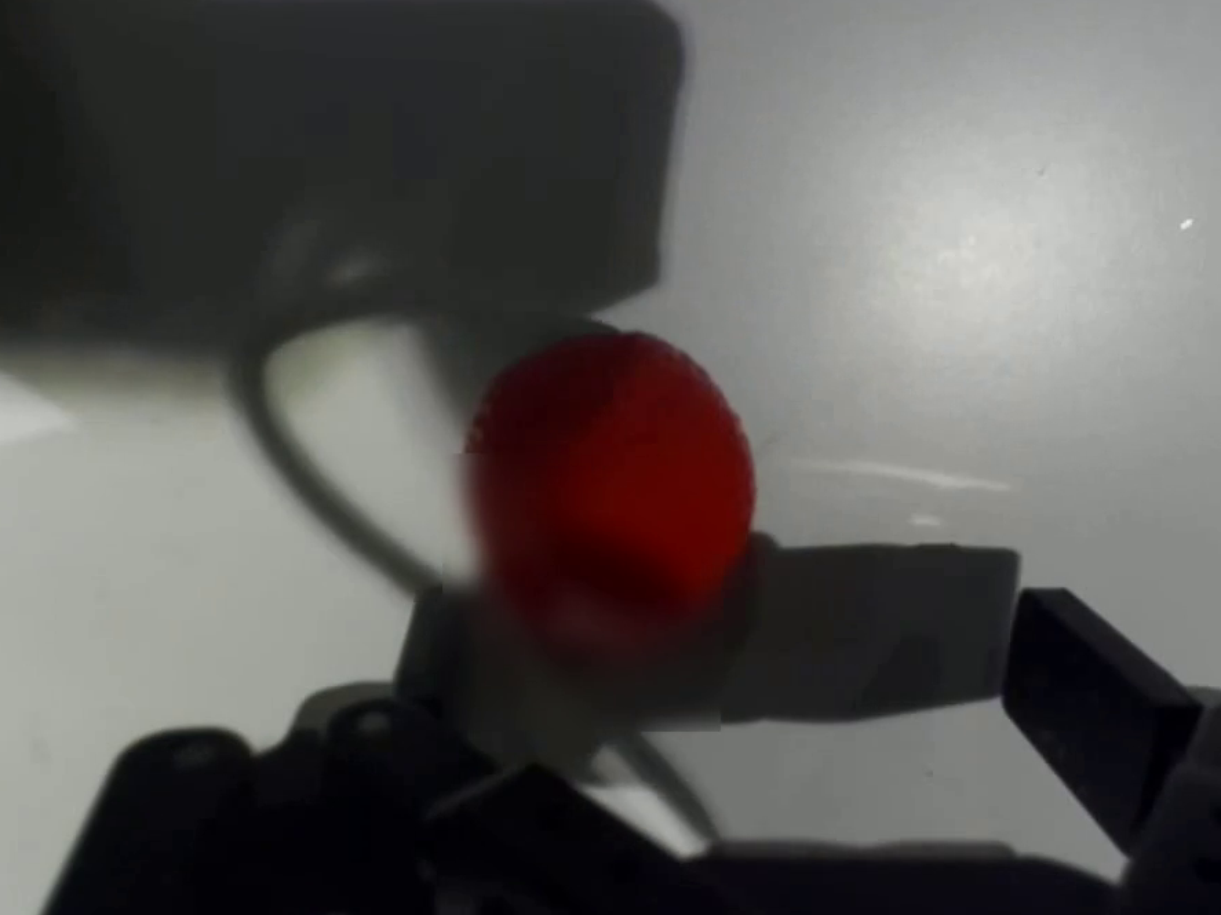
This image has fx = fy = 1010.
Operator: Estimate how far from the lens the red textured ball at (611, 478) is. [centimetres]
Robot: 13.2 centimetres
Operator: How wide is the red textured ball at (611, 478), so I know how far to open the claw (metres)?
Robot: 0.039 metres
